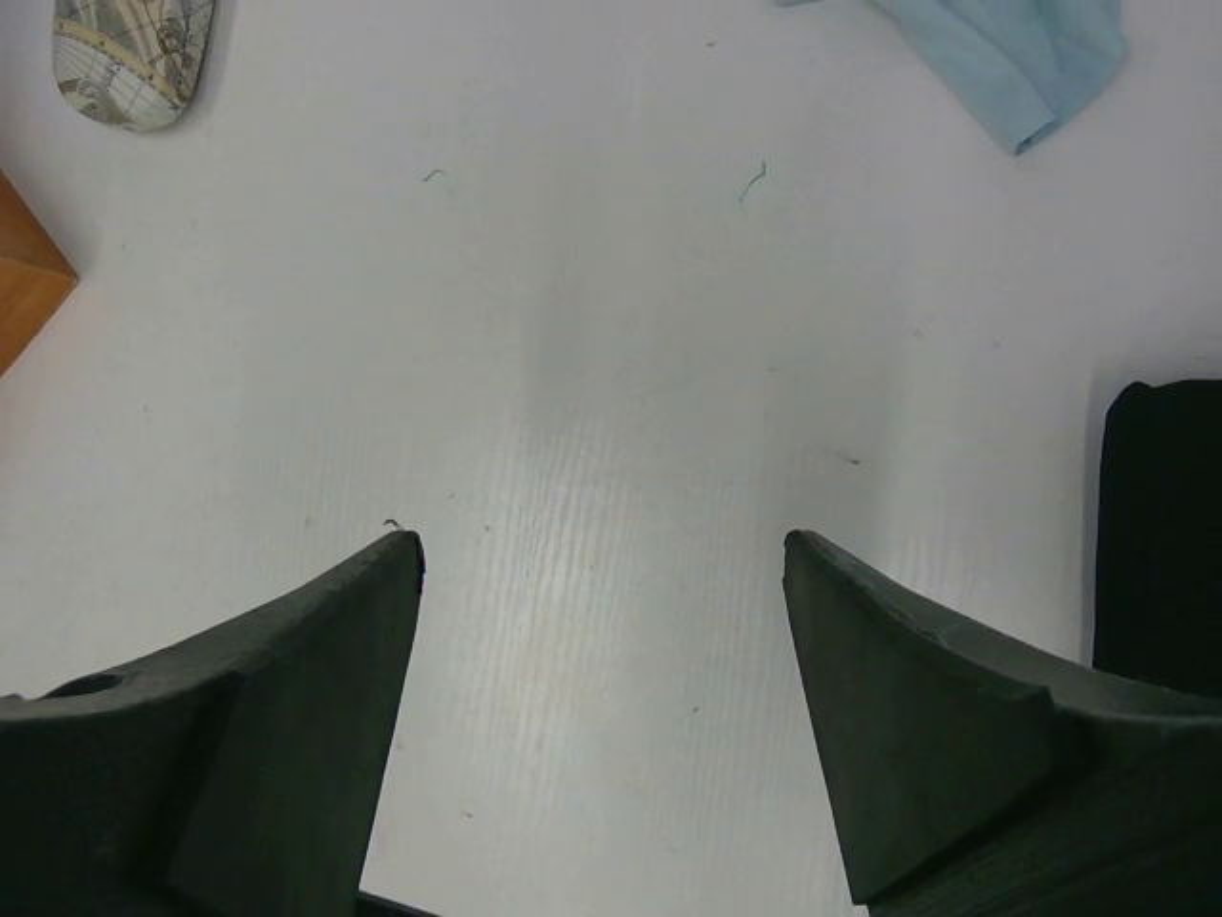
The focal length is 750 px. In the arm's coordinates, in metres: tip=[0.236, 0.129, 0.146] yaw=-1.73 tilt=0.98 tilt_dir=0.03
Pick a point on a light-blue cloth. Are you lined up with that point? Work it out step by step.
Light-blue cloth: pixel (1024, 65)
Where the gripper would land if lowered straight down: (701, 527)
Offset right in the picture ≈ 0.112 m
Offset up in the picture ≈ 0.158 m
Picture right, in the arm's axes = (cos(yaw), sin(yaw)) = (cos(-1.73), sin(-1.73)) = (-0.159, -0.987)
Picture up, in the arm's axes = (-sin(yaw), cos(yaw)) = (0.987, -0.159)
Move = offset right * picture right + offset up * picture up = 0.112 * (-0.159, -0.987) + 0.158 * (0.987, -0.159) = (0.138, -0.136) m
Target = tip + move = (0.236, 0.129) + (0.138, -0.136) = (0.374, -0.007) m
Distance to move = sqrt(0.138^2 + (-0.136)^2) = 0.194 m
Lined up (within 0.02 m)? 0.194 >= 0.02, so no
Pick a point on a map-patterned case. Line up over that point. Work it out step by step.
Map-patterned case: pixel (128, 56)
Where the gripper would land if lowered straight down: (701, 527)
Offset right in the picture ≈ -0.242 m
Offset up in the picture ≈ 0.202 m
Picture right, in the arm's axes = (cos(yaw), sin(yaw)) = (cos(-1.73), sin(-1.73)) = (-0.159, -0.987)
Picture up, in the arm's axes = (-sin(yaw), cos(yaw)) = (0.987, -0.159)
Move = offset right * picture right + offset up * picture up = -0.242 * (-0.159, -0.987) + 0.202 * (0.987, -0.159) = (0.238, 0.207) m
Target = tip + move = (0.236, 0.129) + (0.238, 0.207) = (0.474, 0.336) m
Distance to move = sqrt(0.238^2 + 0.207^2) = 0.315 m
Lined up before moving (within 0.02 m)? 0.315 >= 0.02, so no
